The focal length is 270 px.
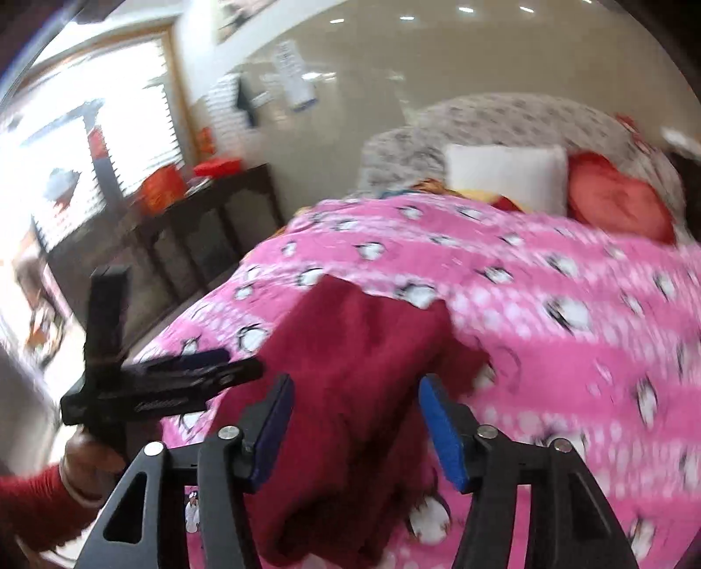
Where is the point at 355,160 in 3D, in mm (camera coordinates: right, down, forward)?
(17, -805, 1297)

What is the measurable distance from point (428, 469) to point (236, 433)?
6.00 inches

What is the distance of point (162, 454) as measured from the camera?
0.190ft

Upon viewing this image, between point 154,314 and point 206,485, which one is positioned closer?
point 206,485

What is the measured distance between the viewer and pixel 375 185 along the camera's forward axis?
1012 mm

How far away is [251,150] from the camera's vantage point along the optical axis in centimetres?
163.5

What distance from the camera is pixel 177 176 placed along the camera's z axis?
1.38m

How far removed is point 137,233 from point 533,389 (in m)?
2.46

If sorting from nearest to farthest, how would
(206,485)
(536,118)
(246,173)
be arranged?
1. (206,485)
2. (536,118)
3. (246,173)

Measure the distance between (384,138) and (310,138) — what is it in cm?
65.8

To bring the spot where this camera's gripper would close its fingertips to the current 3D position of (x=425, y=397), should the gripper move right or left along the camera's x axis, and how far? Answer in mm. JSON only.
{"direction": "right", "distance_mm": 29}

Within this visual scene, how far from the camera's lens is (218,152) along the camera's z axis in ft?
5.95

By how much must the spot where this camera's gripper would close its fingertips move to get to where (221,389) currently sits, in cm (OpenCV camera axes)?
(-9.3, 1.9, 3.9)

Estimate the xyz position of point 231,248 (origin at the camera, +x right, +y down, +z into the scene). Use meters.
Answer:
(-1.143, -0.591, 2.347)

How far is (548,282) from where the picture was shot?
25.8 centimetres

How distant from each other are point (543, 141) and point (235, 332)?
3.259 ft

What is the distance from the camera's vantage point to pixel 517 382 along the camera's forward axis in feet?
0.64

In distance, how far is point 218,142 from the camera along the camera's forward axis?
5.702ft

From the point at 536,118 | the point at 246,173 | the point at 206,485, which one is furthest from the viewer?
the point at 246,173

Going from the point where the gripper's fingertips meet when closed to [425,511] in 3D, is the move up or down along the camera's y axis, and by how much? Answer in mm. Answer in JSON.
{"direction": "down", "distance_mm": 104}

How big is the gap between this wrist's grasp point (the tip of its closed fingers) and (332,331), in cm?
12.5

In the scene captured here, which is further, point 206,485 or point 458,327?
point 458,327

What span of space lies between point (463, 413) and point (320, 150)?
1.63m

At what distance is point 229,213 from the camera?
7.014 feet

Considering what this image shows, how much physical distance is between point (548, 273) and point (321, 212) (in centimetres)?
55.9

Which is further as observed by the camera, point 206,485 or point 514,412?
point 514,412

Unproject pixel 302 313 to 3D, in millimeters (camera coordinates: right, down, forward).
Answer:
(-50, 3, 268)
